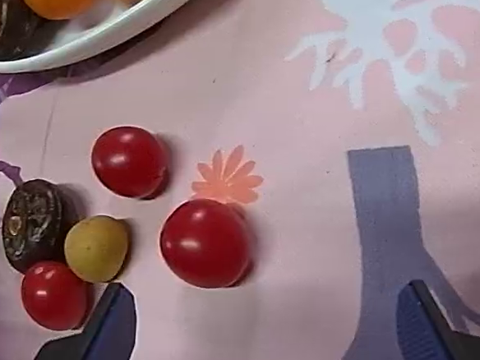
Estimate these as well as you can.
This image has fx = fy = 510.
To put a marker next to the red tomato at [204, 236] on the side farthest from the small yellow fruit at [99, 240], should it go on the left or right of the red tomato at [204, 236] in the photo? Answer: Right.
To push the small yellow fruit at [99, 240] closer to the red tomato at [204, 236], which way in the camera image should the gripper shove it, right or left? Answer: Right.
